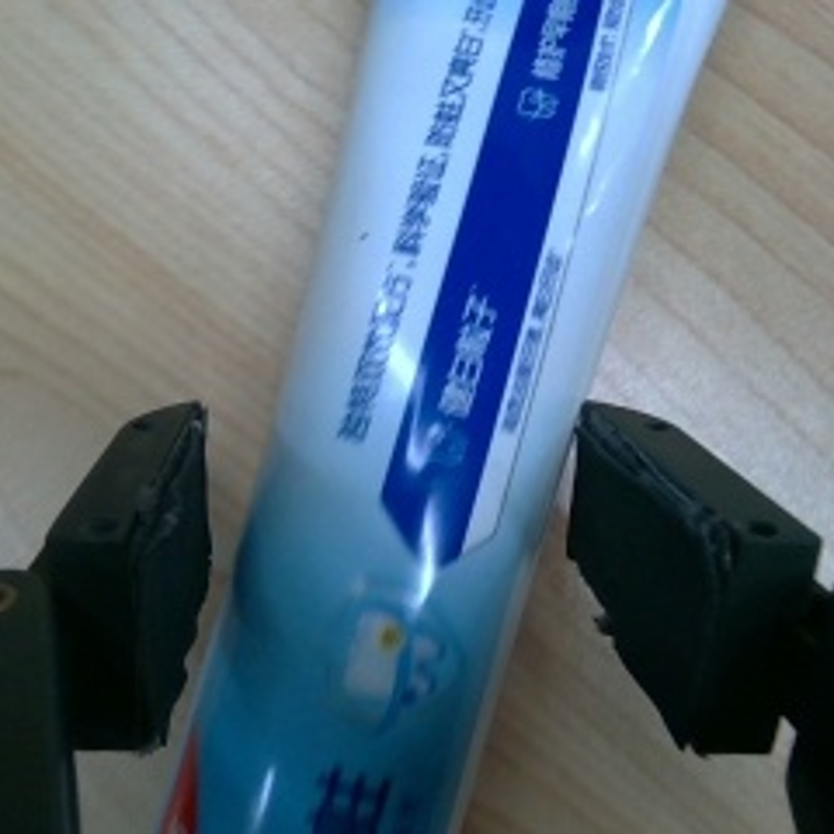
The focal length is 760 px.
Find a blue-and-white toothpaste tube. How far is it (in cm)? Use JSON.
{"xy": [522, 95], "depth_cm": 9.6}
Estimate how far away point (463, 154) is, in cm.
9.6
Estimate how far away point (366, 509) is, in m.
0.09
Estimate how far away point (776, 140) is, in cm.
12.1
